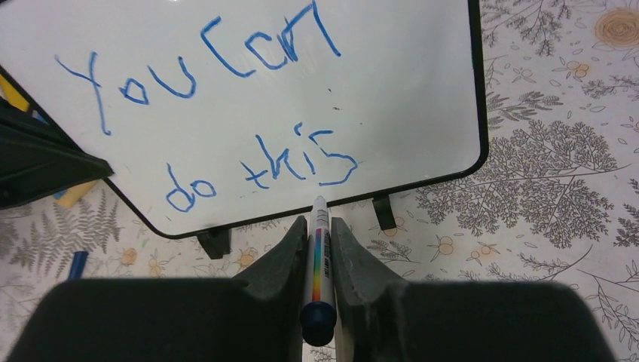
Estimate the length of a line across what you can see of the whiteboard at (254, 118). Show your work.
Real size: about 30.8 cm
Endpoints: (51, 118), (484, 118)
Apparent size = 484 - 51 = 433 px
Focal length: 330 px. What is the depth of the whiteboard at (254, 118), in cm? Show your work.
Depth = focal length * real size / apparent size = 330 * 30.8 / 433 = 23.5 cm
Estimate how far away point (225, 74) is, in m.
0.207
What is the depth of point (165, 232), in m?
0.311
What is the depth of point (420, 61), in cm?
19.2
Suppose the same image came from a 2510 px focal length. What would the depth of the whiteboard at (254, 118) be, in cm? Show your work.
Depth = focal length * real size / apparent size = 2510 * 30.8 / 433 = 178.5 cm
